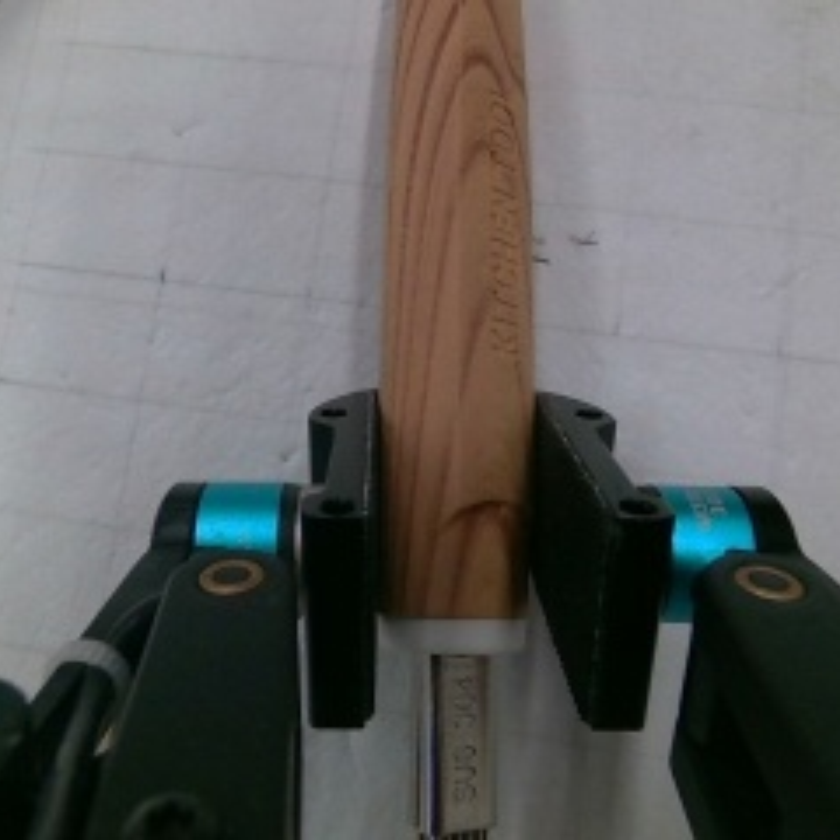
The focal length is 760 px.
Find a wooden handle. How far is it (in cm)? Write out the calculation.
Location: (456, 358)
Opposite edges: (386, 309), (530, 309)
Size in the image = 530 - 386 = 144 px
Actual size: about 1.7 cm
Depth = focal length * actual size / size in the image = 760 * 1.7 / 144 = 9.0 cm
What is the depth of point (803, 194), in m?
0.115
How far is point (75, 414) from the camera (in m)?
0.119
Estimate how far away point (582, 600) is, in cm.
7.4
